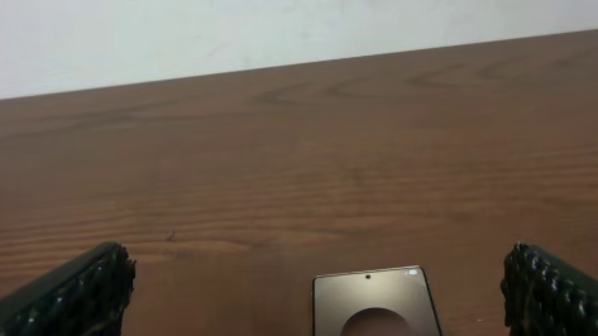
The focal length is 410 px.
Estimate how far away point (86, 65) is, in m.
0.57
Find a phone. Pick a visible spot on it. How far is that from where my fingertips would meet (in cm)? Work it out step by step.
Where the fingertips would meet: at (315, 267), depth ≈ 9.5 cm
Phone: at (372, 305), depth ≈ 25.6 cm
Ahead = object depth - fingertip depth = 25.6 - 9.5 = 16.1 cm
Right of the fingertips ≈ 3.4 cm
Down from the fingertips ≈ 8.1 cm
Total distance = √(ahead² + right² + down²) = √(16.1² + 3.4² + 8.1²) = 18.3 cm
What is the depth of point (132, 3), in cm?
53.4
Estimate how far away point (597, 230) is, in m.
0.30
